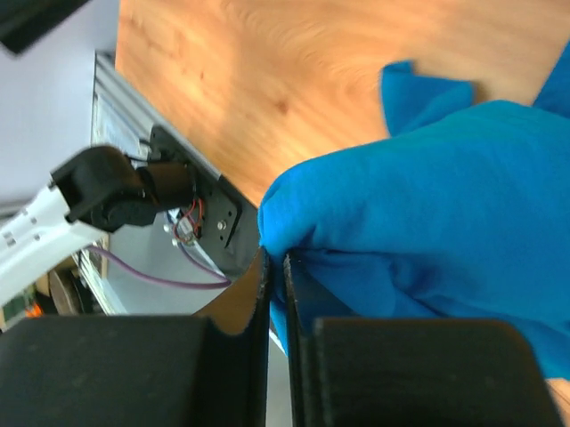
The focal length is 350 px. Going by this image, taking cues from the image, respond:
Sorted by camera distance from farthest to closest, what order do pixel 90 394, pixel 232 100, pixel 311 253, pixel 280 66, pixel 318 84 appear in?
pixel 232 100 → pixel 280 66 → pixel 318 84 → pixel 311 253 → pixel 90 394

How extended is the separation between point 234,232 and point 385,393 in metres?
0.40

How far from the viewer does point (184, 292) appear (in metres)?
0.55

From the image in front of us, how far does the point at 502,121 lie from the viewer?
0.583 ft

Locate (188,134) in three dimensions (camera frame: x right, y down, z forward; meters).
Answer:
(-0.121, -0.101, 0.449)

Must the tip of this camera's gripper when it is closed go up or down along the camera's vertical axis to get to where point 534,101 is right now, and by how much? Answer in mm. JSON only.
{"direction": "up", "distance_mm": 85}

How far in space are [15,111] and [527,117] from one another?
0.67 meters

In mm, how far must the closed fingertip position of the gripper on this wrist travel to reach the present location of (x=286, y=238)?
23

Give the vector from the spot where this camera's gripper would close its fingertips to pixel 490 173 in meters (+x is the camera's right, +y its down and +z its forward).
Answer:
(0.095, -0.038, 0.004)

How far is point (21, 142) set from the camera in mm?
576

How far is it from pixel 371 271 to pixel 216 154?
0.31m

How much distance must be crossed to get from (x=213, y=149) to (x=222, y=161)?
21mm

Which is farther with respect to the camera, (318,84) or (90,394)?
(318,84)

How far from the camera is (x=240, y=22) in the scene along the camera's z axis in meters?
0.35

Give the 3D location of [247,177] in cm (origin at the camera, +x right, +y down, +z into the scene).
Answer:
(-3.8, -3.9, 39.0)

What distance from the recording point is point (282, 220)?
0.428 feet

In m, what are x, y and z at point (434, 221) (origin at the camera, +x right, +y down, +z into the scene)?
(0.063, 0.004, 0.142)

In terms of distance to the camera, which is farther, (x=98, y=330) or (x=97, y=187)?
(x=97, y=187)

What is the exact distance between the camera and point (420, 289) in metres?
0.15

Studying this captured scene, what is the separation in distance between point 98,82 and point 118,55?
0.09 meters

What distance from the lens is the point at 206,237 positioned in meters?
0.46

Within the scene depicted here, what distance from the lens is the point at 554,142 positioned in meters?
0.16

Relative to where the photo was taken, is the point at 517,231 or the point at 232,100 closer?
the point at 517,231

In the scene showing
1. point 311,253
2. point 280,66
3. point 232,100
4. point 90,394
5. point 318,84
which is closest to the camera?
point 90,394

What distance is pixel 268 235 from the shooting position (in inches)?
5.24

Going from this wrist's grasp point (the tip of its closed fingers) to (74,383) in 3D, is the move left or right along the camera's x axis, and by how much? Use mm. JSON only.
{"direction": "left", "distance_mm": 18}

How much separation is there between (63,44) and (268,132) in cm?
41.0
